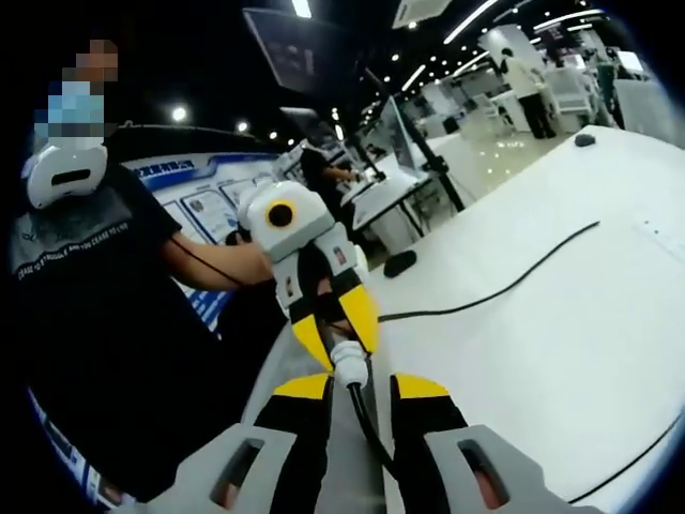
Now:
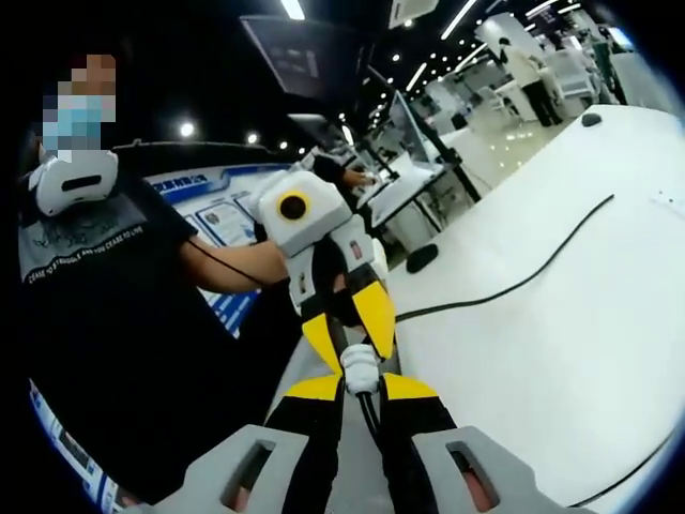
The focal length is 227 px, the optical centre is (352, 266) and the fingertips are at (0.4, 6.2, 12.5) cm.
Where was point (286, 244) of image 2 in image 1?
[272, 250]
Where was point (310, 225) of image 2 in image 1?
[296, 232]
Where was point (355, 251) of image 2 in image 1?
[339, 257]
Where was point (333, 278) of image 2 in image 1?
[317, 282]
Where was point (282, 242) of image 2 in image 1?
[268, 248]
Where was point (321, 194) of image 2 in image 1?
[307, 203]
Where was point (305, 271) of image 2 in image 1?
[291, 275]
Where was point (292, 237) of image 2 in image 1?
[278, 243]
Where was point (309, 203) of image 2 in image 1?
[296, 212]
